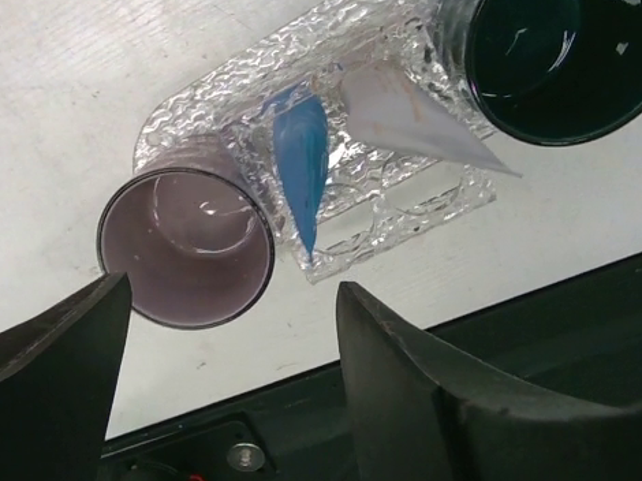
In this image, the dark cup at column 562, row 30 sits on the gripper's right.
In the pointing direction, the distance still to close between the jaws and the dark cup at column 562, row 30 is 18.4 centimeters.
